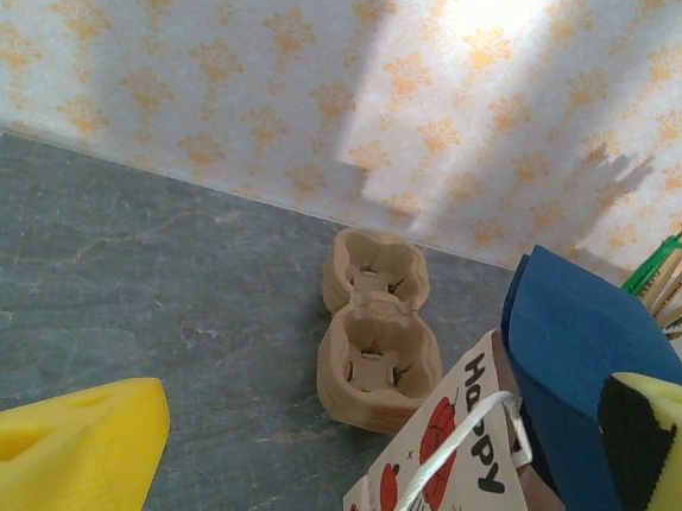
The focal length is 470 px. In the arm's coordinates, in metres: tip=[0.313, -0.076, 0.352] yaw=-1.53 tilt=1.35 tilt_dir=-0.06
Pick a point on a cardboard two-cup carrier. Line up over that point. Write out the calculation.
Cardboard two-cup carrier: at (371, 333)
Going straight down, the gripper lands: below the picture
Error right in the picture: about 0.104 m
Error up in the picture: about 0.237 m
Picture right, in the arm's axes = (cos(yaw), sin(yaw)) = (cos(-1.53), sin(-1.53)) = (0.041, -0.999)
Picture up, in the arm's axes = (-sin(yaw), cos(yaw)) = (0.999, 0.041)
Move = error right * picture right + error up * picture up = 0.104 * (0.041, -0.999) + 0.237 * (0.999, 0.041) = (0.241, -0.094) m
New position = tip + move = (0.313, -0.076) + (0.241, -0.094) = (0.554, -0.170) m
Length of the move = sqrt(0.241^2 + (-0.094)^2) = 0.259 m
Lined up before moving (within 0.02 m)? 0.259 >= 0.02, so no
